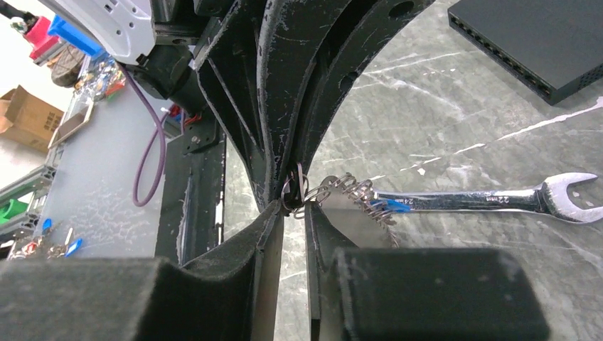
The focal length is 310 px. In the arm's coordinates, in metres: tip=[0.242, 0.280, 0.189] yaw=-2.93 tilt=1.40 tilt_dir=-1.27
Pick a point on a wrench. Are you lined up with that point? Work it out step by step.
Wrench: at (469, 201)
Going straight down, the gripper lands at: (295, 207)
Error right in the image ≈ 0.084 m
Error up in the image ≈ 0.054 m
Image right, in the arm's axes = (cos(yaw), sin(yaw)) = (cos(-2.93), sin(-2.93)) = (-0.978, -0.210)
Image up, in the arm's axes = (-sin(yaw), cos(yaw)) = (0.210, -0.978)
Move = error right × image right + error up × image up = 0.084 × (-0.978, -0.210) + 0.054 × (0.210, -0.978) = (-0.071, -0.070) m
New position = tip + move = (0.242, 0.280) + (-0.071, -0.070) = (0.171, 0.210) m
Length of the move = √((-0.071)² + (-0.070)²) = 0.100 m
Lined up (within 0.02 m)? 0.100 ≥ 0.02, so no
